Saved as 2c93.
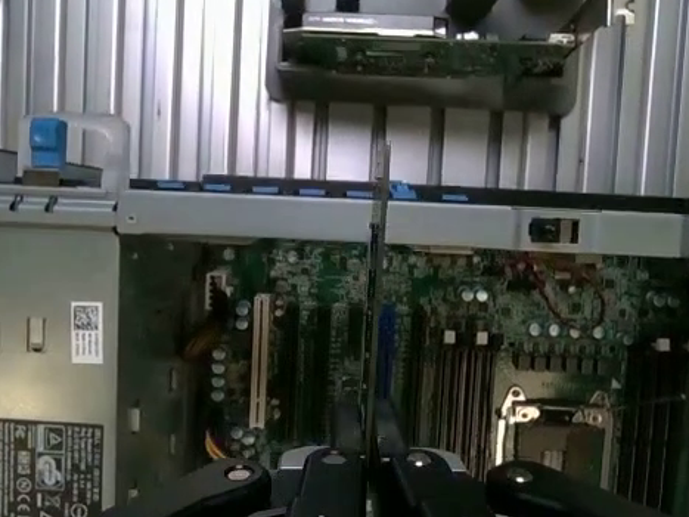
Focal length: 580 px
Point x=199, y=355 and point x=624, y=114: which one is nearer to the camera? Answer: point x=199, y=355
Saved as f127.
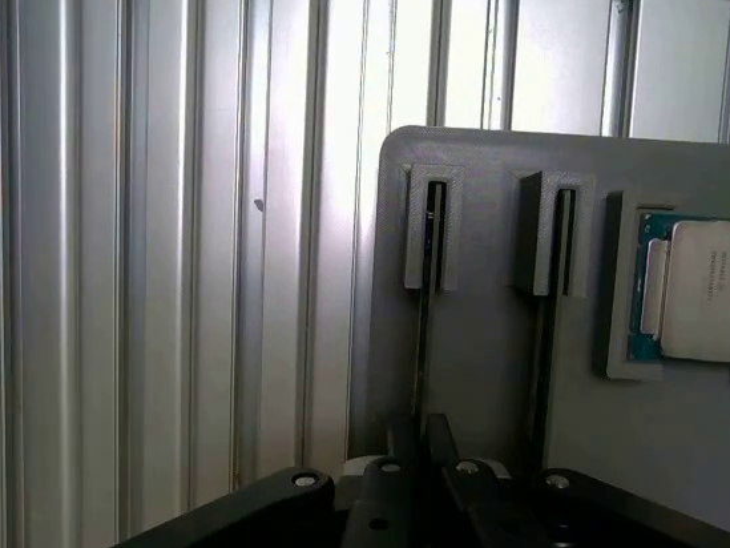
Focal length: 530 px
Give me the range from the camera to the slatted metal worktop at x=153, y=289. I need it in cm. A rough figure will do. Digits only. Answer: 18
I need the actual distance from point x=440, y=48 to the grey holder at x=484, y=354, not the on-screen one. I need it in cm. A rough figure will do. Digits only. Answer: 10
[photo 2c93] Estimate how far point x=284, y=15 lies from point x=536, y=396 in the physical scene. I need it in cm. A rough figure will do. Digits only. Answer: 30
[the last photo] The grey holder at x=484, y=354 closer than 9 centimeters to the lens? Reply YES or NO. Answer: NO.
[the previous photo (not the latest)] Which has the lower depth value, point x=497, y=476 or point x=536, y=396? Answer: point x=497, y=476
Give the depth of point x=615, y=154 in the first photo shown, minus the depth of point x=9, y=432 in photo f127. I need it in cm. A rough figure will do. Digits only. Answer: 22
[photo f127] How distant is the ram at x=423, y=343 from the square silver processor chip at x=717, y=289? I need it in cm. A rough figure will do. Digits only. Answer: 9
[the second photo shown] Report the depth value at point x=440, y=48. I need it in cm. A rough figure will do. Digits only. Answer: 17
